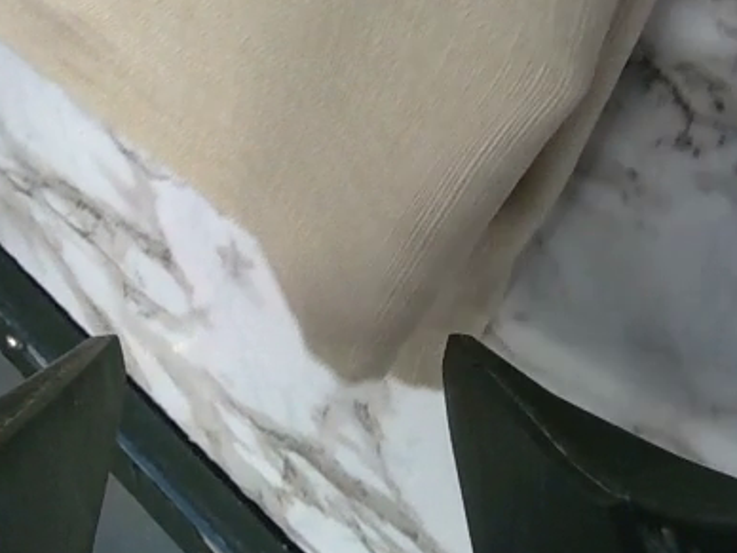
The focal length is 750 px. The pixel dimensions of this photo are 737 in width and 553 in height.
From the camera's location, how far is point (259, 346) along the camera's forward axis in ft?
0.799

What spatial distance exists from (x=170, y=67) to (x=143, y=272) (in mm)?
105

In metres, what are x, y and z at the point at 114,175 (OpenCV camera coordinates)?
(-0.085, -0.034, 0.244)

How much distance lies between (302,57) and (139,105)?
70mm

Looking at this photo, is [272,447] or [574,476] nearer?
[574,476]

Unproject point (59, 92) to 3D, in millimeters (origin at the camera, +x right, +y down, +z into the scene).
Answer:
(-102, -61, 237)

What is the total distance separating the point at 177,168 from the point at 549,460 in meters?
0.154

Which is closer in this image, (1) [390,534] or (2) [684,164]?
(2) [684,164]

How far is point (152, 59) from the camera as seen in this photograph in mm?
189

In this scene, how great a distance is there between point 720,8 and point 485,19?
36 millimetres

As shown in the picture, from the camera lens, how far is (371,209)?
151 millimetres

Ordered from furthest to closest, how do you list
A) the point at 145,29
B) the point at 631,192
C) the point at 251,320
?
the point at 251,320, the point at 145,29, the point at 631,192

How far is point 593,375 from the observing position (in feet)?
0.509

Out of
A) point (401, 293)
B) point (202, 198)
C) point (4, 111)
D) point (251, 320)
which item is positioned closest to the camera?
point (401, 293)

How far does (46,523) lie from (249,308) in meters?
0.134

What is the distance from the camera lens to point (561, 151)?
0.411 feet

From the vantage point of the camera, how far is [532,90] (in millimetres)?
122

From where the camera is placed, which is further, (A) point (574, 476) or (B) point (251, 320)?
(B) point (251, 320)

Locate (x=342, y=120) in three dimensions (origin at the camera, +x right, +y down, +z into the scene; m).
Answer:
(-0.006, -0.033, 0.156)

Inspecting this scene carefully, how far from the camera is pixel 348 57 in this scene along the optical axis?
0.148 m

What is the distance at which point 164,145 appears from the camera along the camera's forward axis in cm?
20.8

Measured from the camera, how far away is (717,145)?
0.114 m

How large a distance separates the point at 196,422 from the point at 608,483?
264mm
